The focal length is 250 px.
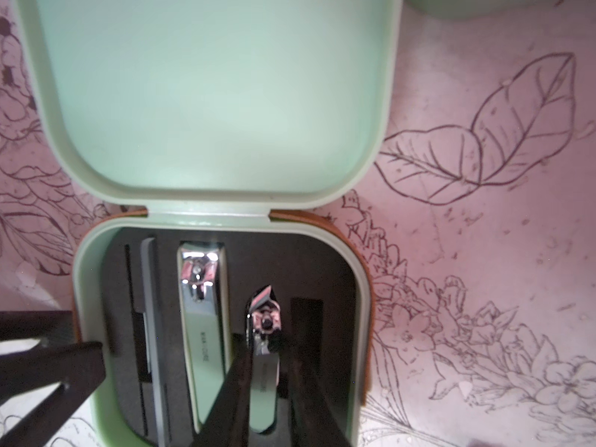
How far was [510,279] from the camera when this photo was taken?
102mm

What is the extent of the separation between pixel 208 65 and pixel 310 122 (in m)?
0.03

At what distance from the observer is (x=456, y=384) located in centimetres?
11.1

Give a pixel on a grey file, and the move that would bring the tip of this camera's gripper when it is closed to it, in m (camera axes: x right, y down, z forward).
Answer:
[149, 329], offset (-0.049, -0.009, -0.001)

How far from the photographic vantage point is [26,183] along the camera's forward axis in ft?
0.32

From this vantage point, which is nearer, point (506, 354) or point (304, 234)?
point (304, 234)

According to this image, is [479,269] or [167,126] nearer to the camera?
[167,126]

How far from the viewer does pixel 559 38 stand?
0.286 feet

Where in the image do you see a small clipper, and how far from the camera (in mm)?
(266, 332), 93 mm

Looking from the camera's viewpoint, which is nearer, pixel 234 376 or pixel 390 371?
pixel 234 376

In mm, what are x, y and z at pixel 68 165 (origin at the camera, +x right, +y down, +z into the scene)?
(-77, -18, 75)

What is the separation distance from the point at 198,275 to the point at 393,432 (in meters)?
0.11

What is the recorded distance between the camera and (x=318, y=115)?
77mm

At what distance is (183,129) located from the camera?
77mm

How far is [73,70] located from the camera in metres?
0.07

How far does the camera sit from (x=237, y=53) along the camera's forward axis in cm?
7.1

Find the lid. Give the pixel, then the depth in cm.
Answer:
(212, 97), 7.4 cm

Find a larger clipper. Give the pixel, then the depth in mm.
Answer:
[201,321], 90 mm

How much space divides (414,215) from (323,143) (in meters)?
0.04

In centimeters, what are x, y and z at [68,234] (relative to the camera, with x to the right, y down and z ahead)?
(-10.4, 0.5, 10.2)

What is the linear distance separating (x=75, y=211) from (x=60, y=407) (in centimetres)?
7.0
